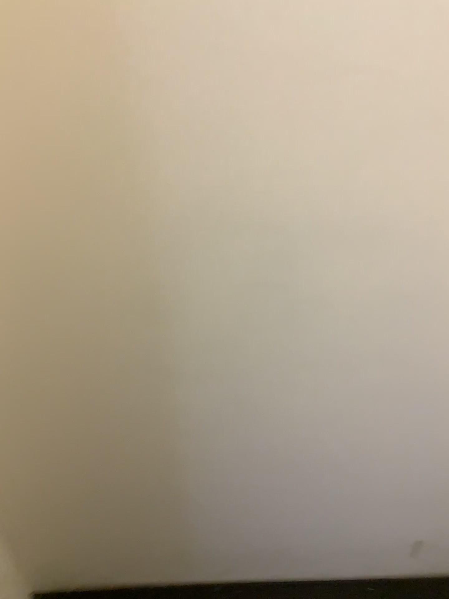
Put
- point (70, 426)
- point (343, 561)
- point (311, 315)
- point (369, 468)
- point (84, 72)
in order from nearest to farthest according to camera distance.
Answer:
point (84, 72)
point (311, 315)
point (70, 426)
point (369, 468)
point (343, 561)

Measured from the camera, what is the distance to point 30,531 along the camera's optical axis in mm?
1268

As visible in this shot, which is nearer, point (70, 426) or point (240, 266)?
point (240, 266)

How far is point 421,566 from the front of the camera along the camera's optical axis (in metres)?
1.37

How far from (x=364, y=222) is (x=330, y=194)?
3.1 inches

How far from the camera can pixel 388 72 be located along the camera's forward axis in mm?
676

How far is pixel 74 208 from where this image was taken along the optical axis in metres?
0.78

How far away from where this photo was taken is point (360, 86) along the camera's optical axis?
0.69 meters

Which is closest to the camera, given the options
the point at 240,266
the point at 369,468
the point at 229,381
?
the point at 240,266

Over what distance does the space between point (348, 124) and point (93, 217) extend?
1.36ft

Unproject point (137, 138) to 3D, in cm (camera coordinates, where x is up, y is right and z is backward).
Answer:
(23, -12, -72)

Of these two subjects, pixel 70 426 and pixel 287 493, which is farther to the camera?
pixel 287 493

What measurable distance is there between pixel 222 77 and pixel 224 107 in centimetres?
4

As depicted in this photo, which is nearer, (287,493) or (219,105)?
(219,105)

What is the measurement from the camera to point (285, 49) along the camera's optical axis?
0.66 m

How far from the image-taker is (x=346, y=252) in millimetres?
833

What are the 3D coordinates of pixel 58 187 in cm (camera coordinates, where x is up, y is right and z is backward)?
(16, -25, -76)

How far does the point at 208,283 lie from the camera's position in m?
0.86

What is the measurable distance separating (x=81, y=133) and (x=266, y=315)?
435 mm

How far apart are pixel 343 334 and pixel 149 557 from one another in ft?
2.89

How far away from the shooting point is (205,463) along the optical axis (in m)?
1.13

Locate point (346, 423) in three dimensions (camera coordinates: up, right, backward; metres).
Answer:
(-0.28, 0.26, -1.07)

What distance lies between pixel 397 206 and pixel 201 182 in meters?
0.31
